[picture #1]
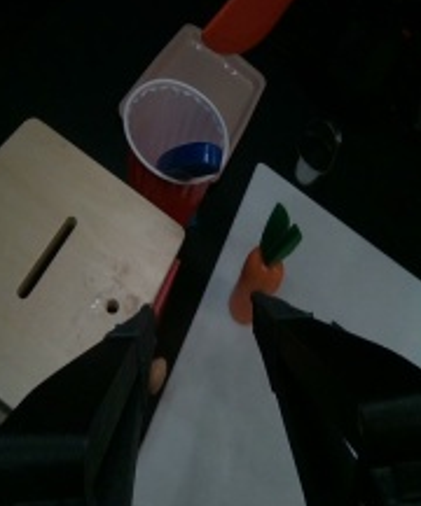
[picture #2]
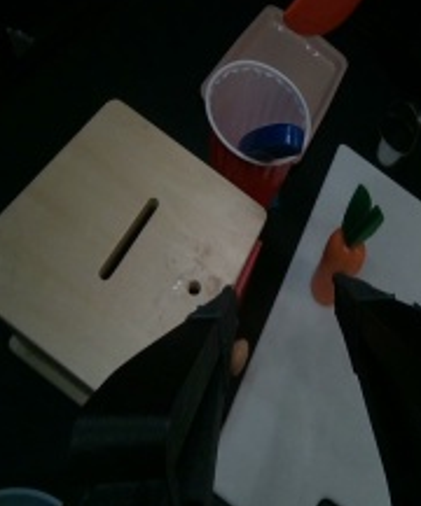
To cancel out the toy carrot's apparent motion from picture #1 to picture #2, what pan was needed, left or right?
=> Right
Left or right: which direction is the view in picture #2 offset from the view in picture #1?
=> Left
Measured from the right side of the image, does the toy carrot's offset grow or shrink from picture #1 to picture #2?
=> Shrink
